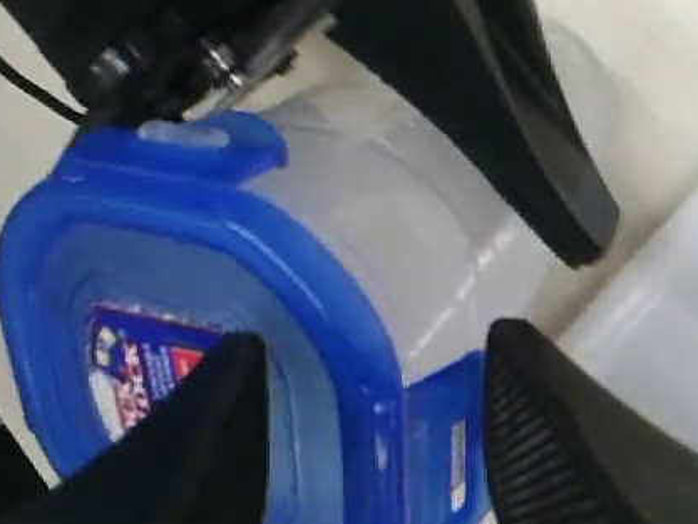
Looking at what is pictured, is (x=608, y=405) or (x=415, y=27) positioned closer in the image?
(x=608, y=405)

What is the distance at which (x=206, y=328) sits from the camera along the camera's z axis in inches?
5.58

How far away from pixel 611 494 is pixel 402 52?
0.109 meters

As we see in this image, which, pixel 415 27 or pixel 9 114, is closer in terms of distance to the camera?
pixel 415 27

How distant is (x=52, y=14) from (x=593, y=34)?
7.03 inches

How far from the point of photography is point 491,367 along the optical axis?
11.3 centimetres

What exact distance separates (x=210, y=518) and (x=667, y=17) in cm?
23.8

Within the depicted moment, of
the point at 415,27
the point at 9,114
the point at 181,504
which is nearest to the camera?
the point at 181,504

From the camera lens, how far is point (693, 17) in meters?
0.260

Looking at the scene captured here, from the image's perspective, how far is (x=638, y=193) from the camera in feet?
0.895

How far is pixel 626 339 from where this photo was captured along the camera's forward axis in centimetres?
27.9

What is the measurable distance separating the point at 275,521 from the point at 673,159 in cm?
18.3

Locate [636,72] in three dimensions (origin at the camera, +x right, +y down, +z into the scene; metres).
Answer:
(0.095, -0.062, 0.270)

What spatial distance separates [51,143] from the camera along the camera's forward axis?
0.395 metres

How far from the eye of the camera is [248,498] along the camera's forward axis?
107 millimetres

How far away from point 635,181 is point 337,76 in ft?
0.387

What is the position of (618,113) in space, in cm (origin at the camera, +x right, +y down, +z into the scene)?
(9.0, -5.0, 27.3)

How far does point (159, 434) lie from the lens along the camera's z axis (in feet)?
0.284

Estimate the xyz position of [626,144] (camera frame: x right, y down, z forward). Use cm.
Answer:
(9.2, -3.9, 27.3)

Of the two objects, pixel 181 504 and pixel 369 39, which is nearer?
pixel 181 504

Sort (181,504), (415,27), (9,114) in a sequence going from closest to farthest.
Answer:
(181,504), (415,27), (9,114)

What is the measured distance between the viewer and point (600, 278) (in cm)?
28.1

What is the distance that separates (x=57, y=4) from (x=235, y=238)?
0.272ft
